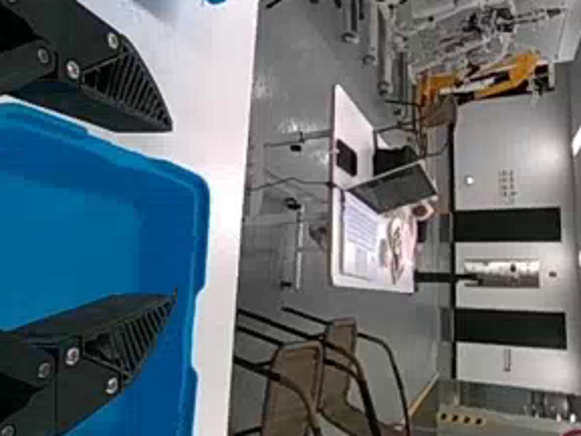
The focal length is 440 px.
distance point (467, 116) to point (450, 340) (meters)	3.92
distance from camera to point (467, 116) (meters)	7.42
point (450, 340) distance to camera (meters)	7.50
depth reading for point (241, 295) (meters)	2.06
